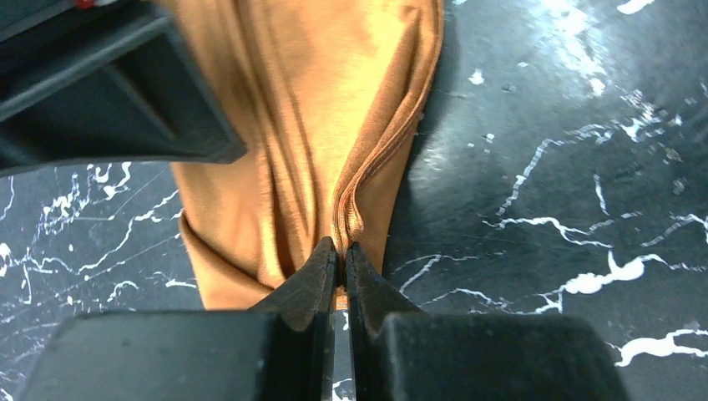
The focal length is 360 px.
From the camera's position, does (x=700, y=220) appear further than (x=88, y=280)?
No

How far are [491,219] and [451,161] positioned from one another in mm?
31

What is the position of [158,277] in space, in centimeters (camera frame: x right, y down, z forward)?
(-13.2, 5.1, 25.0)

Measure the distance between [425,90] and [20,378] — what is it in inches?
18.32

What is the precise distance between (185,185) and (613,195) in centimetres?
19.7

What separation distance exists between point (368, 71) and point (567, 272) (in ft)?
0.405

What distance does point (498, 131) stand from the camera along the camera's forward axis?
0.152 m

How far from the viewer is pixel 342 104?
0.173 m

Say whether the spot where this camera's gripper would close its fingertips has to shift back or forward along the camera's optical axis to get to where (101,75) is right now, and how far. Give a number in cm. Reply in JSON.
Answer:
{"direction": "back", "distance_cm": 3.6}

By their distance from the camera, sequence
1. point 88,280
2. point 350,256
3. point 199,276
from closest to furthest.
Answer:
point 350,256
point 199,276
point 88,280

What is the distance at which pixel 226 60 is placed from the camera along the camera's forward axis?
18.3 cm

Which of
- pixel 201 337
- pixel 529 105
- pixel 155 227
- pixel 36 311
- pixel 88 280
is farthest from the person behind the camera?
pixel 36 311

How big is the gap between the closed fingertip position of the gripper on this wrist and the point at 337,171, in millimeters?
42

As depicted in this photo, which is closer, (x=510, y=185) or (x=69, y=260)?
(x=510, y=185)

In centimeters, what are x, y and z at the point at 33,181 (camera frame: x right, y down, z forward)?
(-25.1, -1.8, 28.5)

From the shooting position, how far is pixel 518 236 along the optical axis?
15.6 centimetres

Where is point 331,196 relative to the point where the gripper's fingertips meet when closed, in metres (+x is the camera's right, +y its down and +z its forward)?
(-0.006, -0.021, 0.028)

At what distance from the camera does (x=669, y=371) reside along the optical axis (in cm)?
14.4

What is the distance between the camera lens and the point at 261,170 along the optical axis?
0.184m

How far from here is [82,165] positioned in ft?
0.852

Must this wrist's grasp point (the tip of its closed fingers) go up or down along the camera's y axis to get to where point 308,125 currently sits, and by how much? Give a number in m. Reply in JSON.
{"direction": "up", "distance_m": 0.056}

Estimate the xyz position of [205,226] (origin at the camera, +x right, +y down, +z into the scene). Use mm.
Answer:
(-75, 12, 192)

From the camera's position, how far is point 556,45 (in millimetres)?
138

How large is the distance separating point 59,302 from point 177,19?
0.870 ft

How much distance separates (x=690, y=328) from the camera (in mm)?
139

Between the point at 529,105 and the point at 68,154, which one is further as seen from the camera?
the point at 529,105

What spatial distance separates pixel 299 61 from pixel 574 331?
0.170 metres
